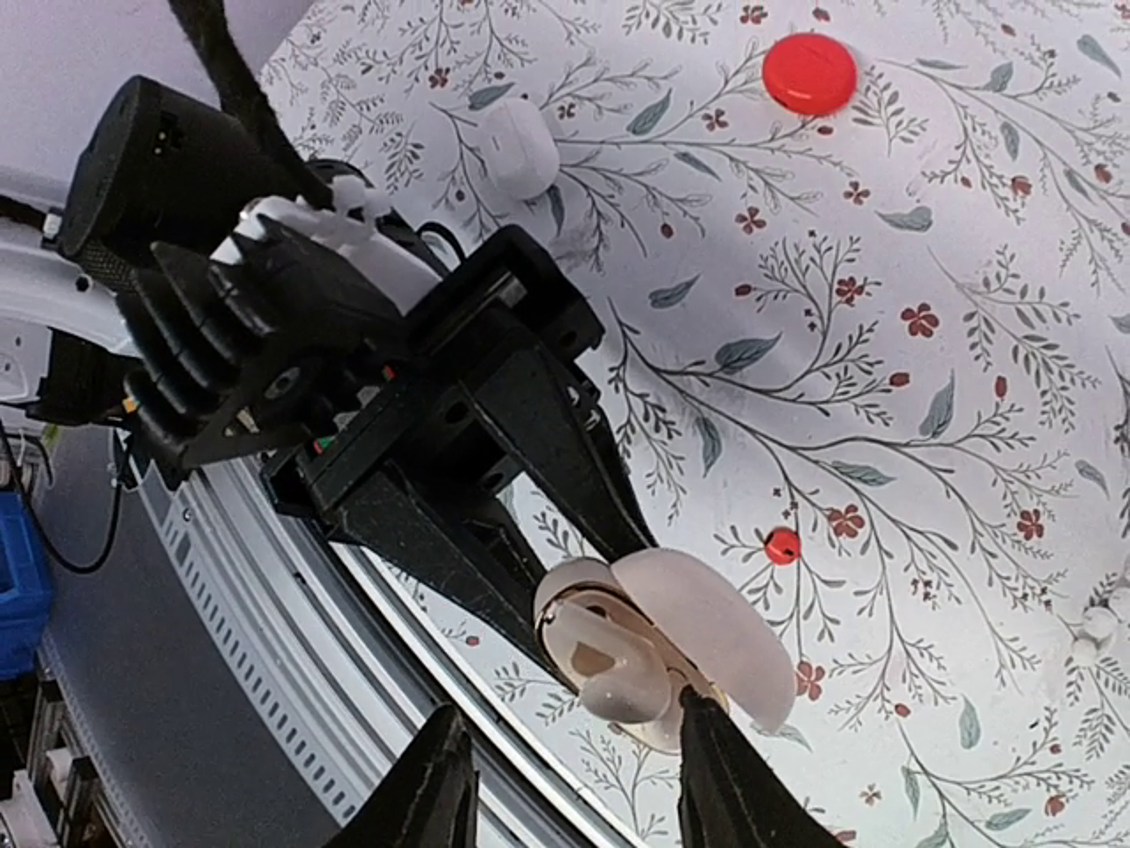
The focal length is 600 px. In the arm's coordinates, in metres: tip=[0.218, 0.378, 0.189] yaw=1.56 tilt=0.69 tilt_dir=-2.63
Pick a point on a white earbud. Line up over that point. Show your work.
White earbud: at (625, 688)
Going straight down, the gripper lands at: (613, 693)
Error right in the picture ~ 0.002 m
Error up in the picture ~ 0.001 m
Picture right, in the arm's axes = (cos(yaw), sin(yaw)) = (cos(1.56), sin(1.56)) = (0.011, 1.000)
Picture up, in the arm's axes = (-sin(yaw), cos(yaw)) = (-1.000, 0.011)
Move = error right * picture right + error up * picture up = 0.002 * (0.011, 1.000) + 0.001 * (-1.000, 0.011) = (-0.001, 0.002) m
New position = tip + move = (0.218, 0.378) + (-0.001, 0.002) = (0.217, 0.380) m
Length of the move = sqrt((-0.001)**2 + 0.002**2) = 0.002 m
Lined up to begin with (within 0.02 m)? 0.002 < 0.02, so yes
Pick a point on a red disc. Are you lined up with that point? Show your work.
Red disc: at (809, 75)
Going straight down, the gripper lands at: (613, 693)
Error right in the picture ~ 0.067 m
Error up in the picture ~ 0.239 m
Picture right, in the arm's axes = (cos(yaw), sin(yaw)) = (cos(1.56), sin(1.56)) = (0.011, 1.000)
Picture up, in the arm's axes = (-sin(yaw), cos(yaw)) = (-1.000, 0.011)
Move = error right * picture right + error up * picture up = 0.067 * (0.011, 1.000) + 0.239 * (-1.000, 0.011) = (-0.238, 0.070) m
New position = tip + move = (0.218, 0.378) + (-0.238, 0.070) = (-0.020, 0.448) m
Length of the move = sqrt((-0.238)**2 + 0.070**2) = 0.248 m
Lined up (within 0.02 m)? 0.248 >= 0.02, so no
